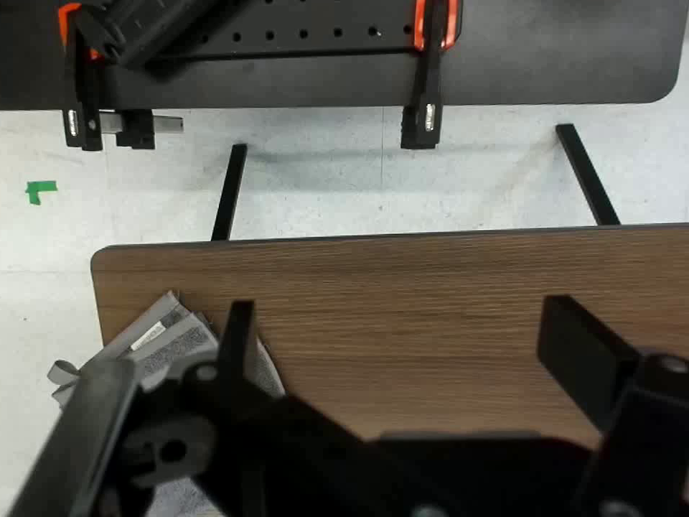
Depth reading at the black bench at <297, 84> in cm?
43 cm.
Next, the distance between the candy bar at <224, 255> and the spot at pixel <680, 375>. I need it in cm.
Not in this picture.
